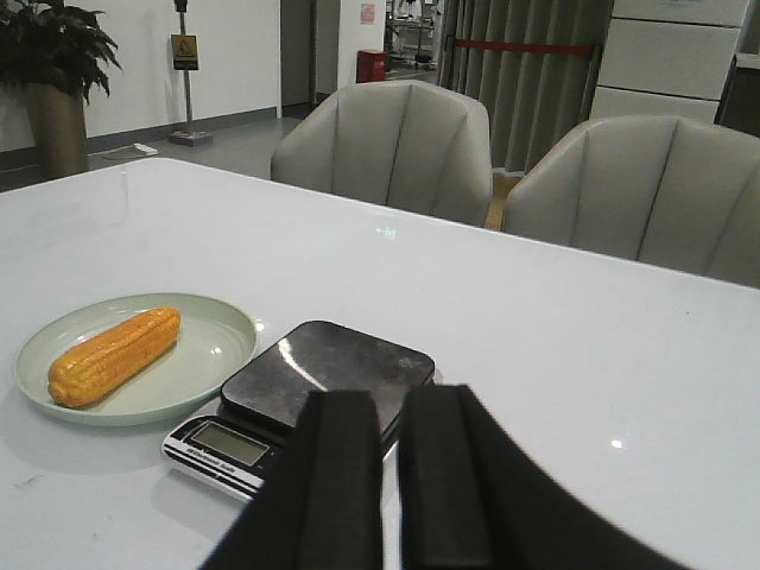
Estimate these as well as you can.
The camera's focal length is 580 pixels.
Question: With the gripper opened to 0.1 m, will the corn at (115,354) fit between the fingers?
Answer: yep

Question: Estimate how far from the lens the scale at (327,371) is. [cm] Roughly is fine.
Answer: 48 cm

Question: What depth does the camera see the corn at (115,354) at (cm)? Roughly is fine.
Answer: 48 cm

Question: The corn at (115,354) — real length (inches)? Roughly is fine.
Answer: 5 in

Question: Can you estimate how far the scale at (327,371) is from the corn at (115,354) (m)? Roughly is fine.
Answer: 0.17 m

